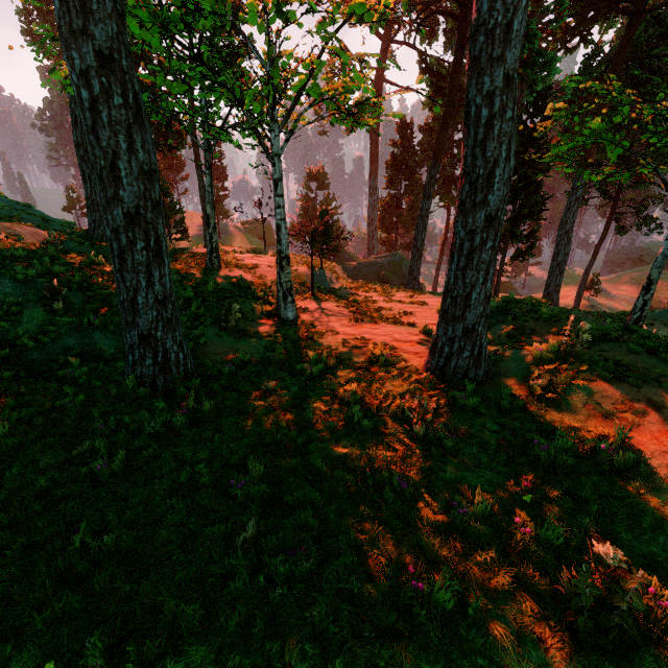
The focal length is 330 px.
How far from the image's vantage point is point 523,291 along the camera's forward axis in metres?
73.0

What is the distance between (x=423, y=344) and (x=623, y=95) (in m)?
26.3

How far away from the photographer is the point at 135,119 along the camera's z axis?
17.1 feet

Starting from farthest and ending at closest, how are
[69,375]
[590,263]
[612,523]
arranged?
1. [590,263]
2. [69,375]
3. [612,523]

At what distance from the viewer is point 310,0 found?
5.91 m

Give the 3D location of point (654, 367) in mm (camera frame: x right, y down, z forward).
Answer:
(6749, 713, 7023)

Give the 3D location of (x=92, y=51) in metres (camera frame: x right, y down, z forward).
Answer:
(-3.40, -3.97, 4.70)

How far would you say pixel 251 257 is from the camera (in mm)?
20203

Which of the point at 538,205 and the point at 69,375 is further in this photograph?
the point at 538,205

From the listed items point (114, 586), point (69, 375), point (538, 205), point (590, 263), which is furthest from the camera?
point (590, 263)

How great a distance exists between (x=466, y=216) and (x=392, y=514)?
16.9 feet

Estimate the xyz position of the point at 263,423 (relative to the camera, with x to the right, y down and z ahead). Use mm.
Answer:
(-1239, 1570, 5875)

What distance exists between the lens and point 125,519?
3.97 metres

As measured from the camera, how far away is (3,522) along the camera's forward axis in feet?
12.6

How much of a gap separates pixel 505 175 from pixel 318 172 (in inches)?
1795

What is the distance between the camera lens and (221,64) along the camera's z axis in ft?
27.5

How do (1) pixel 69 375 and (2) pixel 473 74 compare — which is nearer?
(2) pixel 473 74

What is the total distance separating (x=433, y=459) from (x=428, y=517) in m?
1.12

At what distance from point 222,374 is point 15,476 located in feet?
11.7

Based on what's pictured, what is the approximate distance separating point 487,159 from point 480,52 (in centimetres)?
158

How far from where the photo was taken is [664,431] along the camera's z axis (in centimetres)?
544

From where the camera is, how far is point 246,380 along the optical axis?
7.14 meters

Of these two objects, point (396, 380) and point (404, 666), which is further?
point (396, 380)
